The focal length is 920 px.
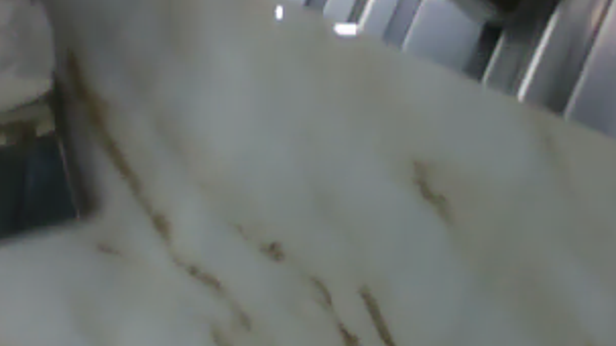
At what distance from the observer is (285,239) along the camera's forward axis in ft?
1.38

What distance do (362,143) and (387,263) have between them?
0.06 metres

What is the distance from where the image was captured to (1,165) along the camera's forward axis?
0.41 m

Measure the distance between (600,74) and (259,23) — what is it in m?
0.16

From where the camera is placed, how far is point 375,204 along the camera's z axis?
0.42m

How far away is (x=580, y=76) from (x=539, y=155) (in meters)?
0.04

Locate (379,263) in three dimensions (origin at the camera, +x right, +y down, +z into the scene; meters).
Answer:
(0.032, 0.041, 0.421)

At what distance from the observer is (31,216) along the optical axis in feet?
1.35

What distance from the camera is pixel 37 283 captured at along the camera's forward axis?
16.39 inches

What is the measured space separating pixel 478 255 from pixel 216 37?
156 millimetres

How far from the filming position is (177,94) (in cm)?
42.0

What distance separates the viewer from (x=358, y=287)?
1.381 feet

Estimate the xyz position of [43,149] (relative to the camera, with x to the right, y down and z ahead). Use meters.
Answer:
(-0.120, -0.011, 0.410)

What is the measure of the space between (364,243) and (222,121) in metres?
0.09

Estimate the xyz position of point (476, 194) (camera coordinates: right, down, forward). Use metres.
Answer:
(0.077, 0.010, 0.423)

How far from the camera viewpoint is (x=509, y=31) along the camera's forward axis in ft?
1.40

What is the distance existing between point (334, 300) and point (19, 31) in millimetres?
183

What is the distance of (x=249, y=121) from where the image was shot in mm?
421
